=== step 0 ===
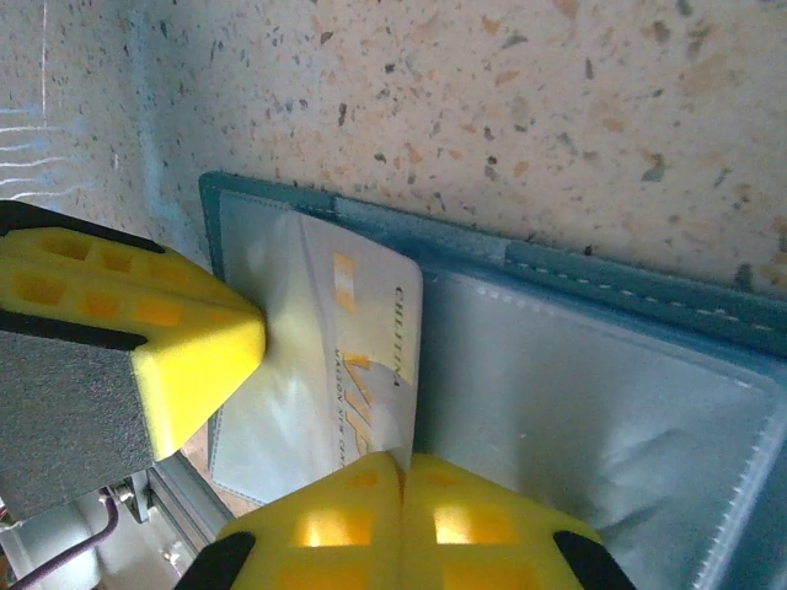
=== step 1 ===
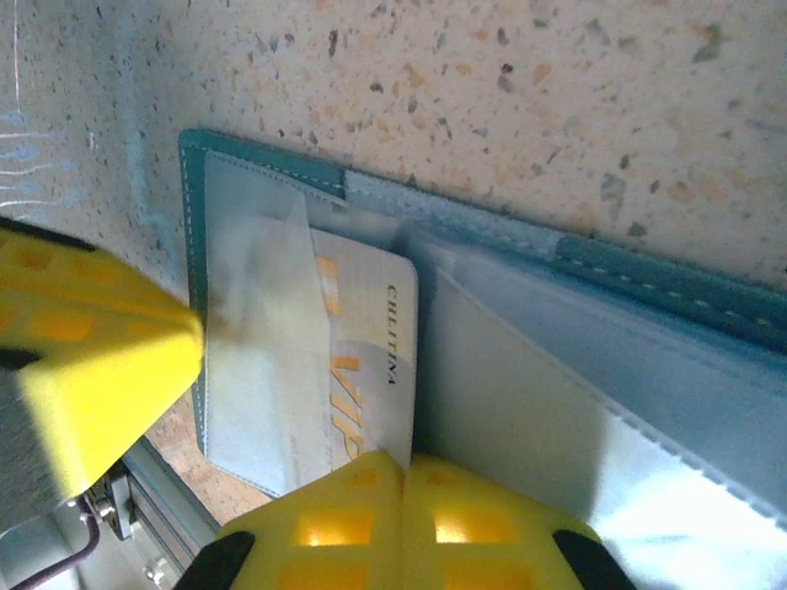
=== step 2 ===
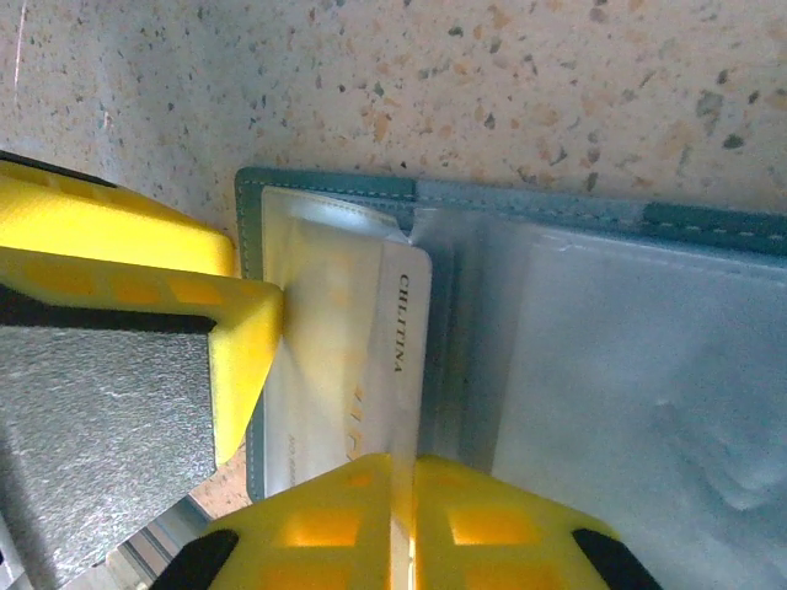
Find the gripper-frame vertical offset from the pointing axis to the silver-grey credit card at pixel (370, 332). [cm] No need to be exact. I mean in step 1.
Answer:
About 3 cm up.
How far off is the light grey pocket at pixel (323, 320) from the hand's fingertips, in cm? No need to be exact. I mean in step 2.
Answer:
Distance is 4 cm.
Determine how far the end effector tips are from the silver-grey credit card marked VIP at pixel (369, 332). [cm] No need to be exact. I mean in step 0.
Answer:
Around 3 cm, I'd say.
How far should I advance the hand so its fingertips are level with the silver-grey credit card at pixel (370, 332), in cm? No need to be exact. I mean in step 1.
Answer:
Looks like 1 cm.
